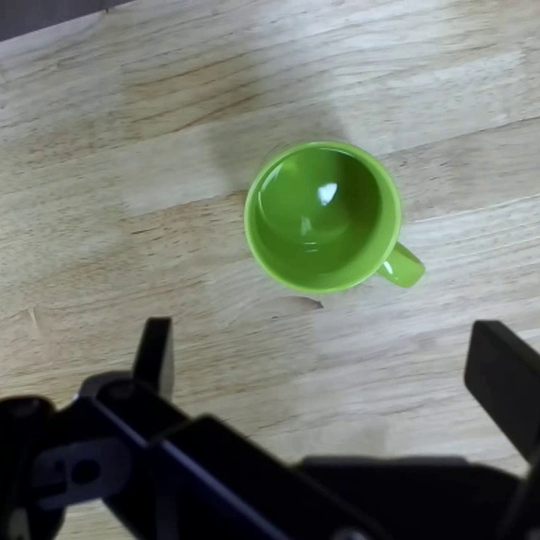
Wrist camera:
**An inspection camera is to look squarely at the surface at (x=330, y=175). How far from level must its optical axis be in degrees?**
77

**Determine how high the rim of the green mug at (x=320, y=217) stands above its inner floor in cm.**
9.0

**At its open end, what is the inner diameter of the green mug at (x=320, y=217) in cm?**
7.6

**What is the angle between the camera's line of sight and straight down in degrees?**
18

